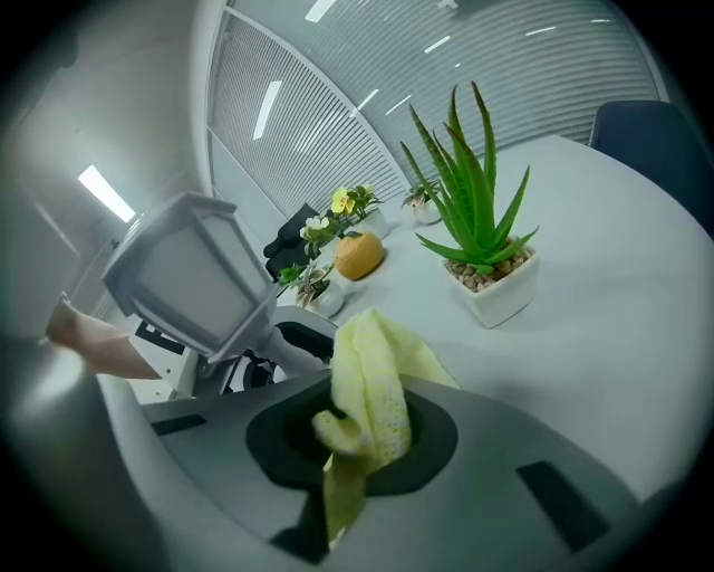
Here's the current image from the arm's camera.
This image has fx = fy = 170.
How much distance separates the camera from the potted aloe at (x=475, y=225)?

Roughly 0.068m.

How far is the spot at (x=214, y=345) from where the picture was taken?

Approximately 0.056m.

how far away is the spot at (x=262, y=145) from the camera in this shot

Estimated at 0.904m.

So how far away from us is the spot at (x=263, y=235) in this picture?

The camera is 2.035m from the spot at (x=263, y=235).

What's the distance from my viewpoint to the spot at (x=295, y=140)?

0.767m.

